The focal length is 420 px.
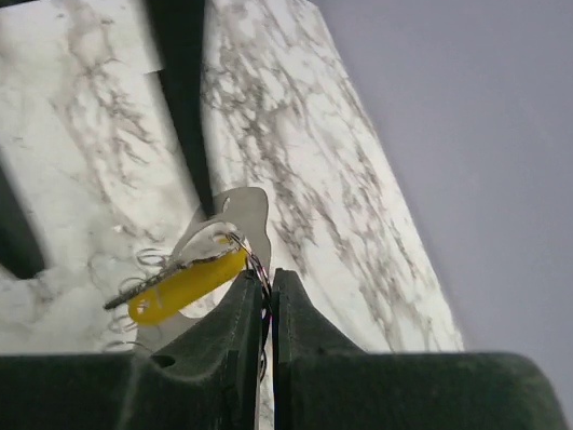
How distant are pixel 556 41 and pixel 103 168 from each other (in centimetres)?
62.3

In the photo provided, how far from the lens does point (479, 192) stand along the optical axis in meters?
0.670

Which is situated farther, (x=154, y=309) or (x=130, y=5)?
(x=130, y=5)

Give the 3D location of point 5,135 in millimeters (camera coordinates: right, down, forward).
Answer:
(-209, -59, 314)

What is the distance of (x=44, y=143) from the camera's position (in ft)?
1.091

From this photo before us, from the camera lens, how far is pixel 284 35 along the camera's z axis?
2.312 ft

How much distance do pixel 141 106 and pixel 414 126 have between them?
1.623 ft

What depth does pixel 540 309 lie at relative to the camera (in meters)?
0.611

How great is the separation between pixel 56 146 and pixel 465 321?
0.633 m

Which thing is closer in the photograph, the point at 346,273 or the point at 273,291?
the point at 273,291

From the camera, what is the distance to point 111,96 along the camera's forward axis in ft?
1.308

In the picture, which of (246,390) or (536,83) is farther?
(536,83)

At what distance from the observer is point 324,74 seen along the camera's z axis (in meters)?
0.744

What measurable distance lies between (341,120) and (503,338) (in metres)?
0.432

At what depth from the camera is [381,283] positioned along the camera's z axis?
578 mm

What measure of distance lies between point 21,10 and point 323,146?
39.3cm

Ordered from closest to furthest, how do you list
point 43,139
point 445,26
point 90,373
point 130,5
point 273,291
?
point 90,373 < point 273,291 < point 43,139 < point 130,5 < point 445,26

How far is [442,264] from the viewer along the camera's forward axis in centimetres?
71.1

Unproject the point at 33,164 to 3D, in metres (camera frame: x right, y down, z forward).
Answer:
(-0.191, -0.038, 0.319)

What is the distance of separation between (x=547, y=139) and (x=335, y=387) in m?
0.695

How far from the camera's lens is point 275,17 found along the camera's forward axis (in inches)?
27.99

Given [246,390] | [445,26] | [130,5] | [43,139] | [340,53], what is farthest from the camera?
[340,53]

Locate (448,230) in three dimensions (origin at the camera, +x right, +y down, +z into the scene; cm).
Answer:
(27.1, 2.6, 70.5)
